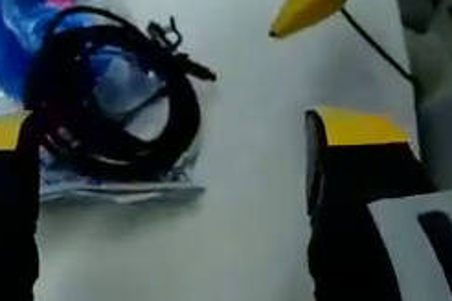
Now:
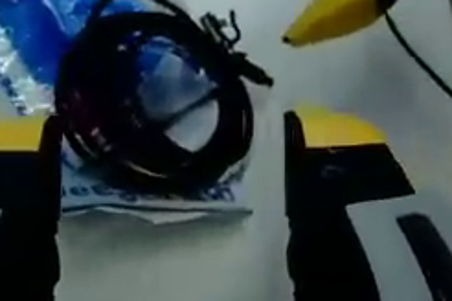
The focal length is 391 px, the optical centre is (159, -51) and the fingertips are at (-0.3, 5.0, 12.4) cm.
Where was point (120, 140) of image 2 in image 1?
[84, 136]
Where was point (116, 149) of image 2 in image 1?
[82, 144]
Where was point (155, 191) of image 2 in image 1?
[118, 177]
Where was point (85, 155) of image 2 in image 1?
[55, 151]
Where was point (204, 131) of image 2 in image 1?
[158, 124]
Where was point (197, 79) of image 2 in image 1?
[147, 80]
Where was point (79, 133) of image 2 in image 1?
[49, 133]
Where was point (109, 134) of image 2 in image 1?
[74, 132]
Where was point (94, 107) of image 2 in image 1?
[58, 111]
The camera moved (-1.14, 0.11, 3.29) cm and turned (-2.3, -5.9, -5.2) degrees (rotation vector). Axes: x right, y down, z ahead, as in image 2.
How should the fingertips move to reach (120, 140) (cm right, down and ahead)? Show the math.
Match in image 1: (84, 136)
Lens distortion: large, but it has little effect on this depth
Without the rotation = (84, 136) rotated by (2.3, 5.9, 5.2) degrees = (111, 109)
Parallax in y = 109 - 140 = -31 px
Pixels from centre = 109 - (-51) = 160 px
Depth = (focal length × move down - pixels from centre × move ahead) / parallax = (391 × 0.11 - 160 × 3.29) / (-31) = (43.01 - 526.4) / (-31) = -483.39 / (-31) = 15.6 cm
Right of the camera ≈ -1.7 cm
Down from the camera ≈ 8.3 cm
From the fingertips = (right, down, depth) - fingertips = (-1.7, 8.3, 15.6) - (-0.3, 5.0, 12.4) = (-1.4, 3.3, 3.2) cm
Between the fingers? no
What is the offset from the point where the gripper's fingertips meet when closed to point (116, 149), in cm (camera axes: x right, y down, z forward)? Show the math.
Match in image 1: (82, 144)
Lens distortion: large, but it has little effect on this depth
Without the rotation = (82, 144) rotated by (2.3, 5.9, 5.2) degrees = (108, 116)
Parallax in y = 116 - 149 = -33 px
Pixels from centre = 116 - (-51) = 167 px
Depth = (focal length × move down - pixels from centre × move ahead) / parallax = (391 × 0.11 - 167 × 3.29) / (-33) = (43.01 - 549.43) / (-33) = -506.42 / (-33) = 15.3 cm
Right of the camera ≈ -1.9 cm
Down from the camera ≈ 8.7 cm
From the fingertips = (right, down, depth) - fingertips = (-1.9, 8.7, 15.3) - (-0.3, 5.0, 12.4) = (-1.6, 3.7, 2.9) cm
Between the fingers? no
